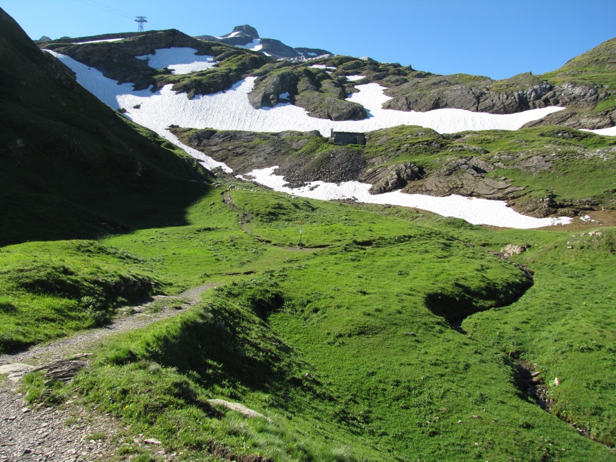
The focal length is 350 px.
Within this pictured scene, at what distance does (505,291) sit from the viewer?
34.4m

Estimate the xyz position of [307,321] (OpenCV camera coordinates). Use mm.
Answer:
(-22, 6683, 25484)

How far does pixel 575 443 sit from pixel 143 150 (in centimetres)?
8335

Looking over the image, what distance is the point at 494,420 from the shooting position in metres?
16.5

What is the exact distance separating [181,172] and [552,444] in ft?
259

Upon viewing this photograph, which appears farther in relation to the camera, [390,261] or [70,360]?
[390,261]

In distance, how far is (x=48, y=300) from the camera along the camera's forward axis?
16.0 m

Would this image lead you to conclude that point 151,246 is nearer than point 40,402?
No

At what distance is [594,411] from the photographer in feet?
58.2

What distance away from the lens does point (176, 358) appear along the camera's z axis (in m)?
13.3

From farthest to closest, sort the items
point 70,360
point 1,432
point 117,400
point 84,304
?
point 84,304 > point 70,360 > point 117,400 > point 1,432

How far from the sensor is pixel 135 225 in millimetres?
51844

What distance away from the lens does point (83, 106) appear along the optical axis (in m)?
76.3

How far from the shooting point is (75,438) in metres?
8.02

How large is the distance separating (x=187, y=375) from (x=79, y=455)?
16.4 feet

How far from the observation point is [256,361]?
1728 centimetres

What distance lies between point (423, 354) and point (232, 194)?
178 ft

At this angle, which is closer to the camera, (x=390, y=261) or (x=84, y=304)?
(x=84, y=304)

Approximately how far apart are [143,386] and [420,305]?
2313 centimetres

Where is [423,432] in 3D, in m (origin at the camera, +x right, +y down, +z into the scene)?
(5.33, 9.27, 15.90)

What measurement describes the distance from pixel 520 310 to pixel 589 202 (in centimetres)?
5365

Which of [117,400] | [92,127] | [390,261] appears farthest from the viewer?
[92,127]

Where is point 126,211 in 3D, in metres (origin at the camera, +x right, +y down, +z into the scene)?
(-29.45, -3.17, 56.06)
